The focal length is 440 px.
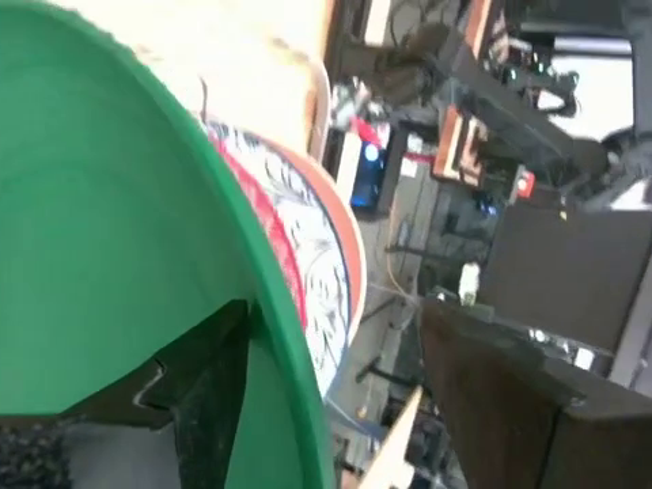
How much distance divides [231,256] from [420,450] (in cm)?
435.8

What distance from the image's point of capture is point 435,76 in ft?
1.684

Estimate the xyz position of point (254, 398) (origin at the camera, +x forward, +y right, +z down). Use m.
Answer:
(0.108, -0.018, 0.038)

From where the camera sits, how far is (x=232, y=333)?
8.5 cm

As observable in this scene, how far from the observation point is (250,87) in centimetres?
45.6

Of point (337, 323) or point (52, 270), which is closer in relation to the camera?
point (52, 270)

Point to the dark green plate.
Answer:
(33, 204)

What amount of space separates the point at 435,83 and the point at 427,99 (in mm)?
24

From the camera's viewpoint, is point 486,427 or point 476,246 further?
point 476,246

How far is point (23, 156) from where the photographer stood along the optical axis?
6.00 inches

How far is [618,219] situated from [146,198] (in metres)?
4.156

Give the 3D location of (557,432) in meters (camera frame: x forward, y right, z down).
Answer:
(0.059, 0.030, 0.025)

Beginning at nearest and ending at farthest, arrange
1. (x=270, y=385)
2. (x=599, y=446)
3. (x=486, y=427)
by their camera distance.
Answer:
(x=599, y=446)
(x=486, y=427)
(x=270, y=385)

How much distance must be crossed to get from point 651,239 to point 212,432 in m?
4.225

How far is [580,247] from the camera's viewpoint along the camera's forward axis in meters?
3.662

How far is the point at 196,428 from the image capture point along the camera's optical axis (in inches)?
2.61

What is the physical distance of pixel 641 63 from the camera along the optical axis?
43.2 cm

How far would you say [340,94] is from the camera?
0.591 meters
